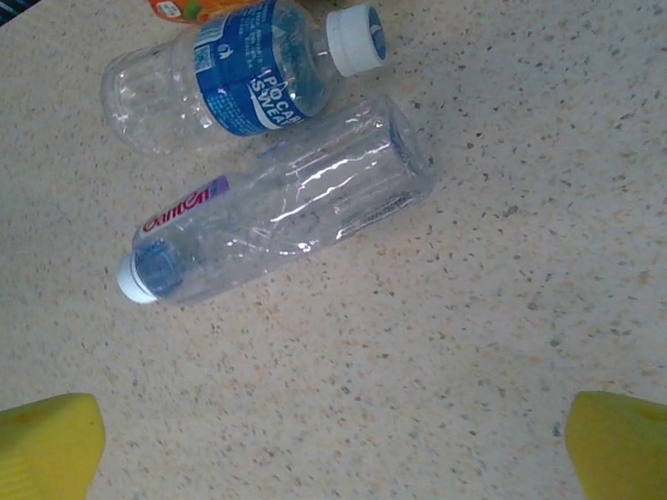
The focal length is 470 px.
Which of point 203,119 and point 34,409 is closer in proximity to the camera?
point 34,409

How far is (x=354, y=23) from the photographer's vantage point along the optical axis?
215mm

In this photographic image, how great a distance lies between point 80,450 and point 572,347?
0.613ft

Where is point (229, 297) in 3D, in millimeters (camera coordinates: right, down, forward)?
(-63, 29, 283)

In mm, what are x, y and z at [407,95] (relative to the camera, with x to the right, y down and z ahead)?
(39, -82, 248)

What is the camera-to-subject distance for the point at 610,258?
19.8cm

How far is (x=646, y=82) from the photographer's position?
20.0cm

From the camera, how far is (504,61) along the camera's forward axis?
227 mm

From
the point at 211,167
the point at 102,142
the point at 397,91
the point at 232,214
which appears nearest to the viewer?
the point at 232,214

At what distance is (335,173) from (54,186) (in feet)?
0.903

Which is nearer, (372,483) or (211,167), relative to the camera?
(372,483)

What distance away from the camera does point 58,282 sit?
357 millimetres

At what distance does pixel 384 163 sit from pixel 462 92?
6.0 cm

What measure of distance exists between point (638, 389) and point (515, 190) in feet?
0.315

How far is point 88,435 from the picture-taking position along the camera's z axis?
8.9 centimetres

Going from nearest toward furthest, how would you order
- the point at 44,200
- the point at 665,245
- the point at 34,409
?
the point at 34,409 < the point at 665,245 < the point at 44,200

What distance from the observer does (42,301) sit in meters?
0.364

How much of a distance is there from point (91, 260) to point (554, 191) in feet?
1.016

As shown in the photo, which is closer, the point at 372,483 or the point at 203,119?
the point at 372,483

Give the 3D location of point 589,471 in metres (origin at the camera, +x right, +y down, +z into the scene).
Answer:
(0.048, 0.042, 0.088)

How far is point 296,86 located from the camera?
22.6 centimetres

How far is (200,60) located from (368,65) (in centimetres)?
8.4

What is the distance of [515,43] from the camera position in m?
0.226
